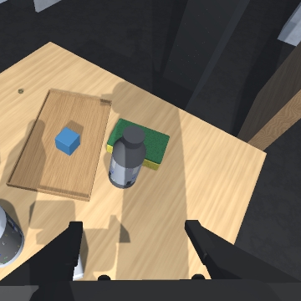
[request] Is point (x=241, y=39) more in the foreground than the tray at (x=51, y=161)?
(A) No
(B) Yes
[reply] (A)
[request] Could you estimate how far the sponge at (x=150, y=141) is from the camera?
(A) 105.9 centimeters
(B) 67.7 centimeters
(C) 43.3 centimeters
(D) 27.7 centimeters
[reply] (C)
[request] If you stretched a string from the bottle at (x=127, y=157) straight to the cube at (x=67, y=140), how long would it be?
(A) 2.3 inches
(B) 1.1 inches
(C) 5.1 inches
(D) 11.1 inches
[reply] (C)
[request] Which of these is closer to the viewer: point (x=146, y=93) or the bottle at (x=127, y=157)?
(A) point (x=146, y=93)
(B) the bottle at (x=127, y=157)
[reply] (B)
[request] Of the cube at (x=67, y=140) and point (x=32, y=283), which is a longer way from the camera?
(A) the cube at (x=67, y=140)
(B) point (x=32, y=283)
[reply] (A)
